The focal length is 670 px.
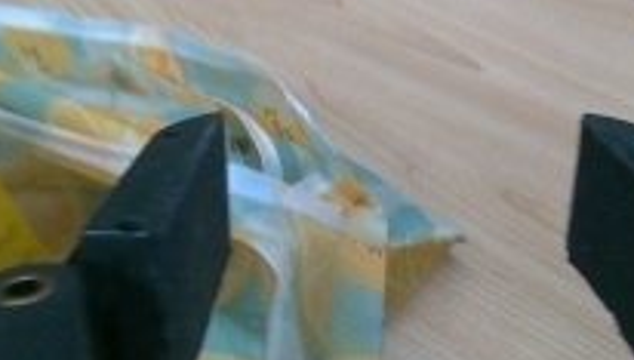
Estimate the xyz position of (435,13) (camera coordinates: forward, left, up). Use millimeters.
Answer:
(305, -56, 78)

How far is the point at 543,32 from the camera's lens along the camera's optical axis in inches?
11.78

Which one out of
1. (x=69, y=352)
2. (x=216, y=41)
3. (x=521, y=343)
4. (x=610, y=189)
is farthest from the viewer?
(x=216, y=41)

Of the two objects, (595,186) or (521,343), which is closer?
(595,186)

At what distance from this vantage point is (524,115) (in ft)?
0.894

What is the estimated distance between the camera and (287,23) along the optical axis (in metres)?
0.300

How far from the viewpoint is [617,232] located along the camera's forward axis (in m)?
0.088

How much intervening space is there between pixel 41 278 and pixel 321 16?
0.250 meters

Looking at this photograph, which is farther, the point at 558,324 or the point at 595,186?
the point at 558,324

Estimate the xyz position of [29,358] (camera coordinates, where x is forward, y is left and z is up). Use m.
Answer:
(0.060, 0.025, -0.015)

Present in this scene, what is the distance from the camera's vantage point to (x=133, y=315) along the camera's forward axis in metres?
0.074

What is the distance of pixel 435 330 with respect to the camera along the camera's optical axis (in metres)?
0.224

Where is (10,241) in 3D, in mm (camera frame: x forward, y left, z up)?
(163, 72, -14)

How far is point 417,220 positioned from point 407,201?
0.053 ft

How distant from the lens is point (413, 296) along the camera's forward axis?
230mm

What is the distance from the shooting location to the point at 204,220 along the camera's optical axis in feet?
0.296

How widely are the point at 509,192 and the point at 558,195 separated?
19 mm

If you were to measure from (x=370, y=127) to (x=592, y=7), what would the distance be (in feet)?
0.431

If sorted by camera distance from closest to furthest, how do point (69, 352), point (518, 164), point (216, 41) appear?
1. point (69, 352)
2. point (518, 164)
3. point (216, 41)

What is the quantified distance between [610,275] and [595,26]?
24.4 centimetres

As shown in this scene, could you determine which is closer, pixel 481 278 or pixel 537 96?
pixel 481 278

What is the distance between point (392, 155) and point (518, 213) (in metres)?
0.052

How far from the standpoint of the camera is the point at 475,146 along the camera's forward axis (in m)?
0.264
